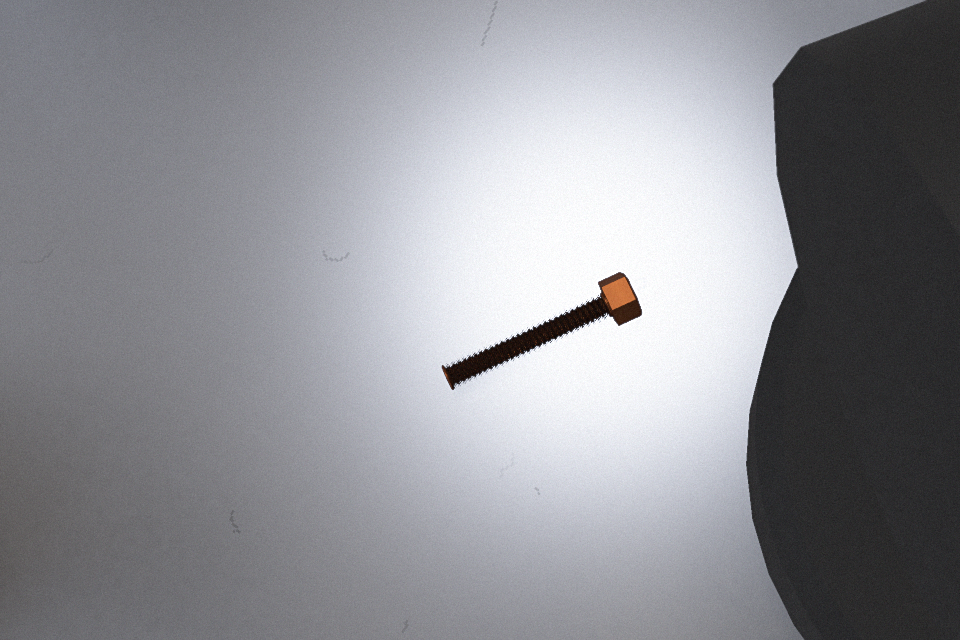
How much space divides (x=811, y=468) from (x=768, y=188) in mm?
66

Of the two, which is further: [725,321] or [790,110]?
[725,321]

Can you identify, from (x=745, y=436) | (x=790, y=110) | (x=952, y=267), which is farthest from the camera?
(x=745, y=436)

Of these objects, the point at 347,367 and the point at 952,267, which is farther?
the point at 347,367

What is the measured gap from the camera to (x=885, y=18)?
145 mm

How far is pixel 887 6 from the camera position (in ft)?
0.95

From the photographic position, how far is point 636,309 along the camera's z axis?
275 mm

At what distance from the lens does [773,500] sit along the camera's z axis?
0.780 ft

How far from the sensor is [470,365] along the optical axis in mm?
276

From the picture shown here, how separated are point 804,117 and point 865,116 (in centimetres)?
2.3

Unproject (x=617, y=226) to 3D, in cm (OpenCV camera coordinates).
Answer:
(2.5, -1.7, 28.5)

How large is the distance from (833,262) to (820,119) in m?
0.02

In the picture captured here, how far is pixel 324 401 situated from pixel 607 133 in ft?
0.23

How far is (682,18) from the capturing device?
0.29 meters

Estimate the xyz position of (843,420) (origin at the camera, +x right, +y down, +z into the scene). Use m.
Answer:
(0.055, 0.015, 0.237)

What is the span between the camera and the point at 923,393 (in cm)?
14.8

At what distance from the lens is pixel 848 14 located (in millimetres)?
289

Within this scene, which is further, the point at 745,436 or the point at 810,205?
the point at 745,436

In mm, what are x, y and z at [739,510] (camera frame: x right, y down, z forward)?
(45, 33, 270)

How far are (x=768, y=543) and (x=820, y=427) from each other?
0.02 m

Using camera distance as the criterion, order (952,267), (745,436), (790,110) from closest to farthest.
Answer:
(952,267)
(790,110)
(745,436)

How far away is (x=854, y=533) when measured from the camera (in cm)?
23.3

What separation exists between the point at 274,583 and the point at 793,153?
145mm
